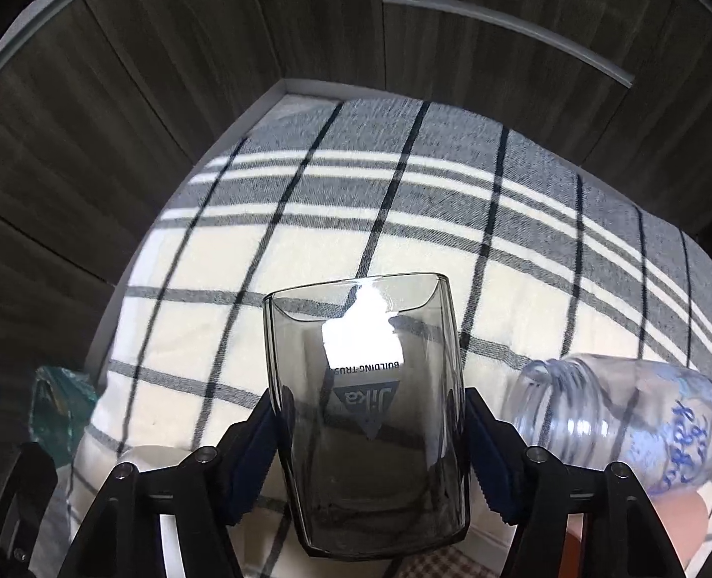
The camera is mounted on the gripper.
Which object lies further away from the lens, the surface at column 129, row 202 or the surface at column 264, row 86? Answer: The surface at column 264, row 86
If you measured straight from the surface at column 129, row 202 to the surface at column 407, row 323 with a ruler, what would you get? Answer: 0.83 meters
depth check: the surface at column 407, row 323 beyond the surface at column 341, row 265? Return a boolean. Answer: False
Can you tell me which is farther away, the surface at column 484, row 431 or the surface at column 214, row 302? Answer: The surface at column 214, row 302
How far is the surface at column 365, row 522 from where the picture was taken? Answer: 0.08 meters
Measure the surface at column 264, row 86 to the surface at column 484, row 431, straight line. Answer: 1.12 meters
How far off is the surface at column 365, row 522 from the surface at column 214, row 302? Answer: 0.14 meters
